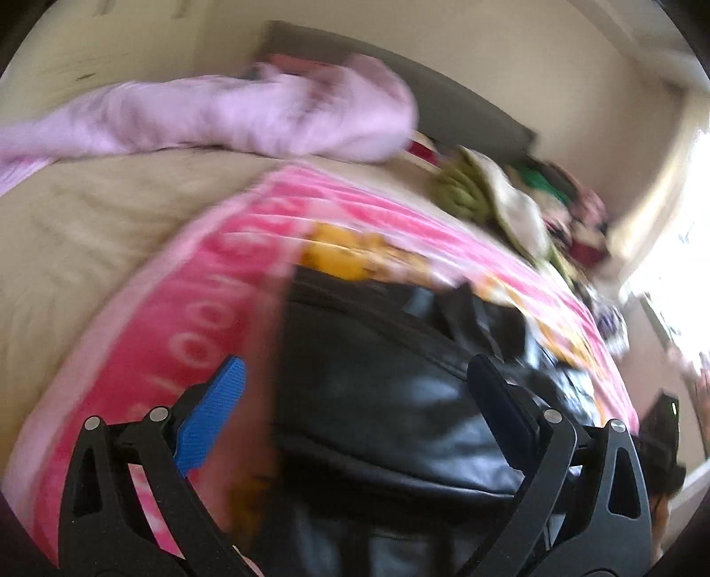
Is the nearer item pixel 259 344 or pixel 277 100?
pixel 259 344

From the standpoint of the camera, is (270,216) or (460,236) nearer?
(270,216)

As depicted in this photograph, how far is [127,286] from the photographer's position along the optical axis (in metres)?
0.198

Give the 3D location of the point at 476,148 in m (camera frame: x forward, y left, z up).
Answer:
(1.603, -0.848, 0.932)

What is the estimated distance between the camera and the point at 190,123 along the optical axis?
0.421 meters

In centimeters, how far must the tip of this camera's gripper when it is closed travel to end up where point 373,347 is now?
8.6

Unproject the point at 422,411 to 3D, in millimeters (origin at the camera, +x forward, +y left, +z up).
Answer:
(183, -50, -96)

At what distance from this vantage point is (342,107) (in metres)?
0.629

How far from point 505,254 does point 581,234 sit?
1243 mm

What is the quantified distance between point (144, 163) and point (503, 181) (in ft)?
3.528

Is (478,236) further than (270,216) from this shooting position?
Yes

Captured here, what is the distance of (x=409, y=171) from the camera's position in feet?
3.325

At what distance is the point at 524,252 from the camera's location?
79.3 centimetres

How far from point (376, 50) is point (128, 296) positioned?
201.2cm

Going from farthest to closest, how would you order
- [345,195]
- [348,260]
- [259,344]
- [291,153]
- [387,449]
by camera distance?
[291,153] → [345,195] → [348,260] → [259,344] → [387,449]

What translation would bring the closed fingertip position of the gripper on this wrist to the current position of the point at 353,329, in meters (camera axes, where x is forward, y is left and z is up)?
(0.093, 0.001, -0.003)

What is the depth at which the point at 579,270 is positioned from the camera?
55.21 inches

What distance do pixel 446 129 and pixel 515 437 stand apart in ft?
6.353

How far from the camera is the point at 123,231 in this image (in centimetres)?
25.2

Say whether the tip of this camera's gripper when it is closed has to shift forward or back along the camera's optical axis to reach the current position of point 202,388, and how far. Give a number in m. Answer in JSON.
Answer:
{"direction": "back", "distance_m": 0.052}

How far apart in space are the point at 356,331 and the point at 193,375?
136mm

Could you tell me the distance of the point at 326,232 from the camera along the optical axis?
0.387 metres

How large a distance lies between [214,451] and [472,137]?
79.82 inches

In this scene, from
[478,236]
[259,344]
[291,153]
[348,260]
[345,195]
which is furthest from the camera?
[478,236]

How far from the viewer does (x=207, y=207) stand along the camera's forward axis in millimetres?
363

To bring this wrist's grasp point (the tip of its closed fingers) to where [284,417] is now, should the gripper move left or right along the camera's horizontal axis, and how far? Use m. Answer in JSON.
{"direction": "left", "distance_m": 0.044}

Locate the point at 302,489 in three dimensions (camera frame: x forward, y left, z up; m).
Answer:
(0.135, 0.033, -0.132)
